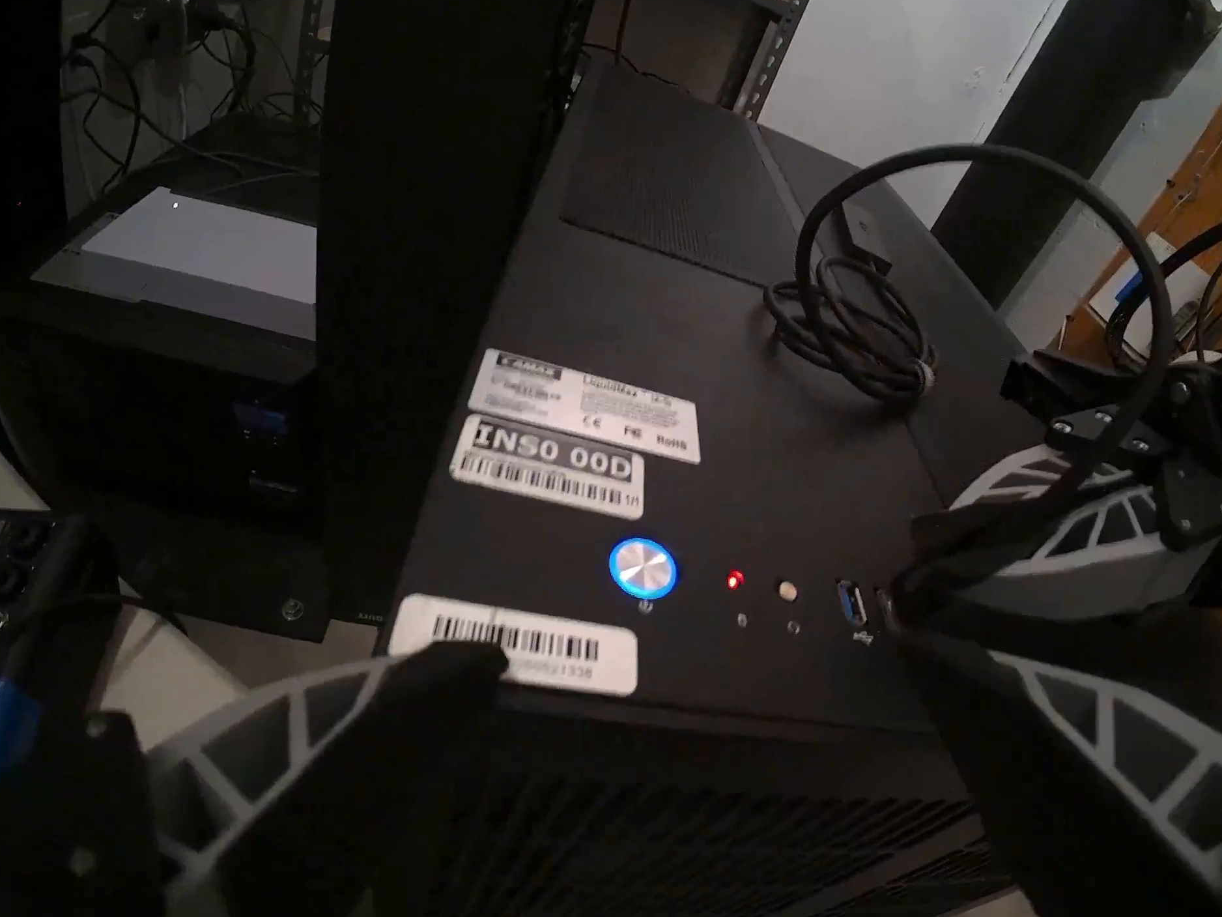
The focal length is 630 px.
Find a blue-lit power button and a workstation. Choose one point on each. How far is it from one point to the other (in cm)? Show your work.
Blue-lit power button: pixel (642, 567), depth ≈ 15.8 cm
Workstation: pixel (706, 585), depth ≈ 16.1 cm
Offset across the image ≈ 1.7 cm
Depth offset = 16.1 - 15.8 = 0.3 cm
Distance = sqrt(offset across the image^2 + depth offset^2) = sqrt(1.7^2 + 0.3^2) = 1.7 cm
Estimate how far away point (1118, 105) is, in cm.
132.0
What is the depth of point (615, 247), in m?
0.282
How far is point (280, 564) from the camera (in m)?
0.766
